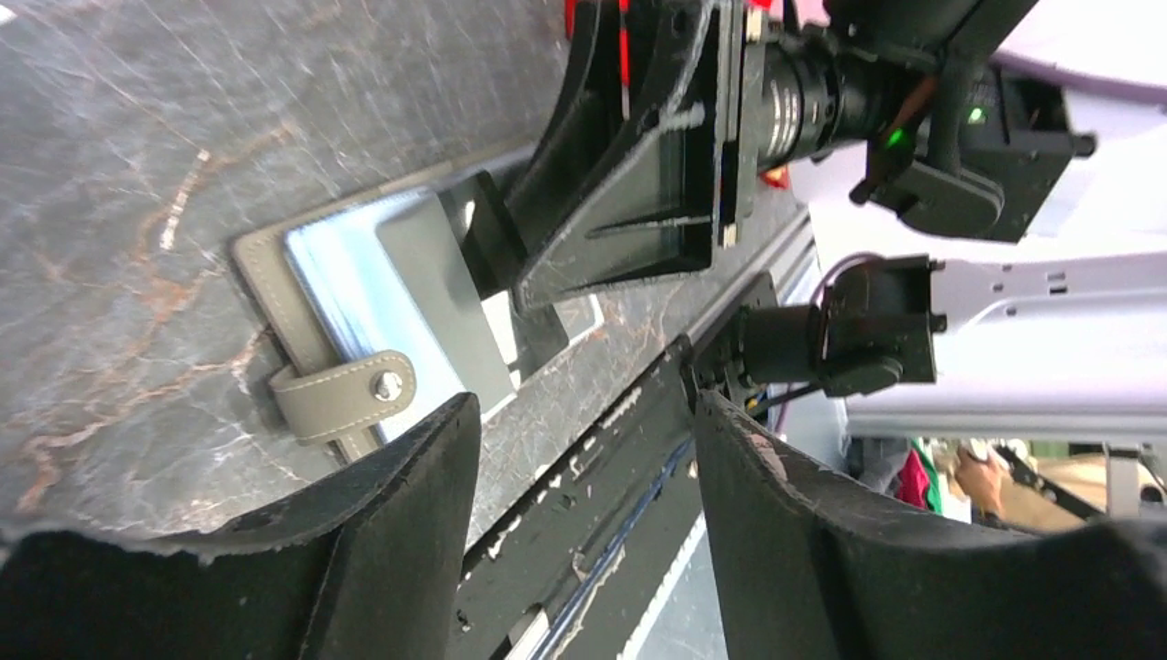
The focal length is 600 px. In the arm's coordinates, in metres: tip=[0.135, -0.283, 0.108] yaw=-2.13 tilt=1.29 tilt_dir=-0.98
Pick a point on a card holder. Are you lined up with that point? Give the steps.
Card holder: at (337, 398)
Spot straight below the gripper: (382, 417)
Error right in the picture ~ -0.015 m
Error up in the picture ~ 0.005 m
Picture right, in the arm's axes = (cos(yaw), sin(yaw)) = (cos(-2.13), sin(-2.13)) = (-0.531, -0.848)
Picture up, in the arm's axes = (-sin(yaw), cos(yaw)) = (0.848, -0.531)
Move = error right * picture right + error up * picture up = -0.015 * (-0.531, -0.848) + 0.005 * (0.848, -0.531) = (0.012, 0.010) m
Target = tip + move = (0.135, -0.283) + (0.012, 0.010) = (0.147, -0.273) m
Distance to move = sqrt(0.012**2 + 0.010**2) = 0.016 m
Lined up (within 0.02 m)? 0.016 < 0.02, so yes
